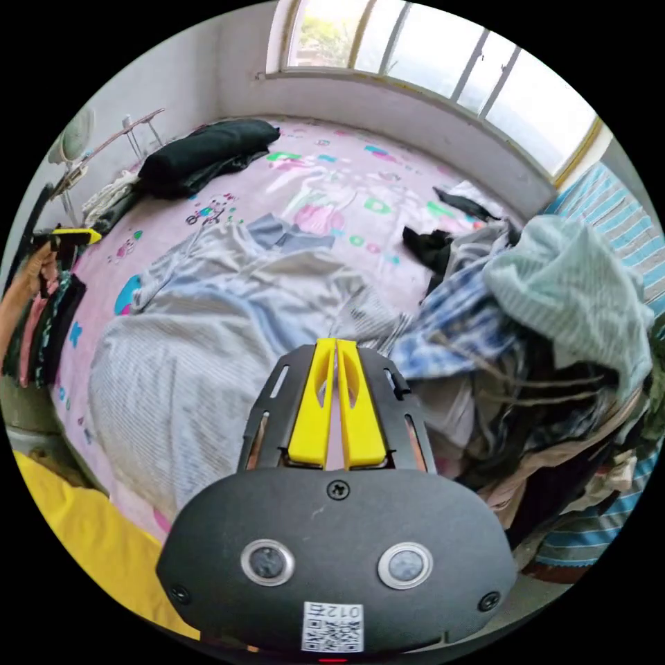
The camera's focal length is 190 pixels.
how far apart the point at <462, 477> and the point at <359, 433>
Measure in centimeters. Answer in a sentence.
The point at <462, 477> and the point at <359, 433> sit about 42.3 cm from each other.

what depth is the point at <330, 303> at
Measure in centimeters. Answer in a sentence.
From where the picture was taken, the point at <330, 303> is about 36.6 cm away.

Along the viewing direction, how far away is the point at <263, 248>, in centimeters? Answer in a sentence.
Looking through the camera, the point at <263, 248> is about 39.7 cm away.

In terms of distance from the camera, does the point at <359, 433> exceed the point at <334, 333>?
Nope

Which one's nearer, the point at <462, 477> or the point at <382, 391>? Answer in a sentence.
Between the point at <382, 391> and the point at <462, 477>, the nearer to the camera turns out to be the point at <382, 391>.

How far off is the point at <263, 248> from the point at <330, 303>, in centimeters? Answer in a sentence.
The distance separating the point at <330, 303> and the point at <263, 248> is roughly 20.8 cm.

